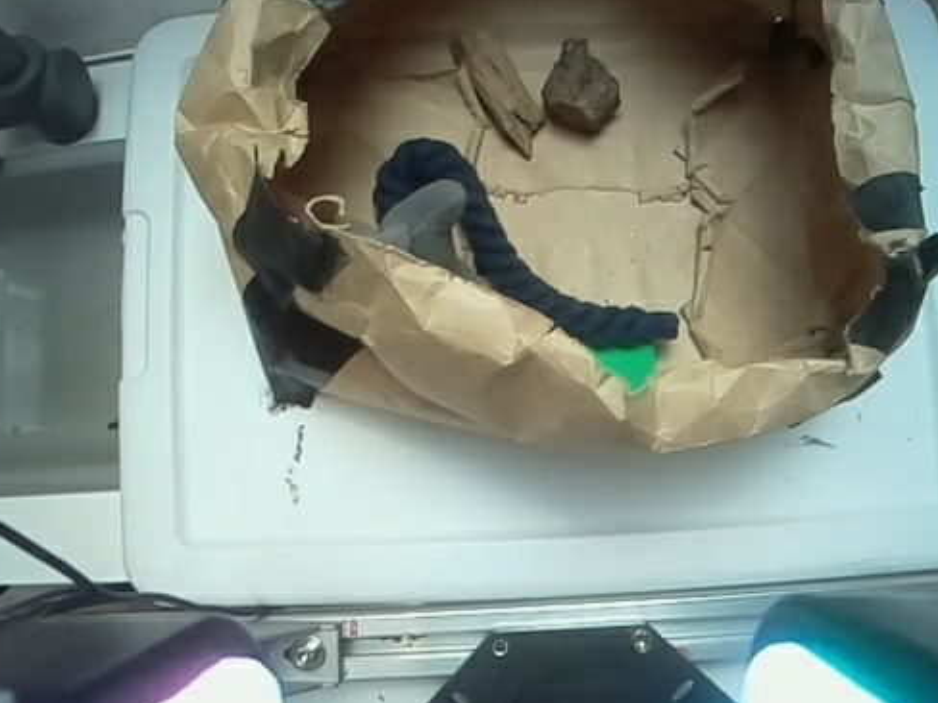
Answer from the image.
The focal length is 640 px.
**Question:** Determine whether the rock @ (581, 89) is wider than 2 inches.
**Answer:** no

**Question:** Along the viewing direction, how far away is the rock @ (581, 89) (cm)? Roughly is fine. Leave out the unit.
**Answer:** 28

